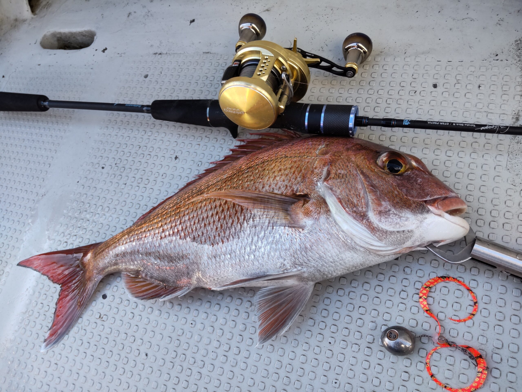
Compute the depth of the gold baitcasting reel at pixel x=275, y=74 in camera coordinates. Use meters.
Looks like 0.356 meters.
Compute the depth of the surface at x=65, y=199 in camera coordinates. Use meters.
Looks like 0.468 meters.
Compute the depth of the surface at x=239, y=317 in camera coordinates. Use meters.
Looks like 0.373 meters.
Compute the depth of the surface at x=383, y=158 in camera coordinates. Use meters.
Looks like 0.312 meters.
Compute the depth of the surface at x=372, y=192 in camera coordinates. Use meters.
Looks like 0.305 meters.
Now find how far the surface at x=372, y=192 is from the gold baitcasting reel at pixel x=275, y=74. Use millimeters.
It's about 123 millimeters.
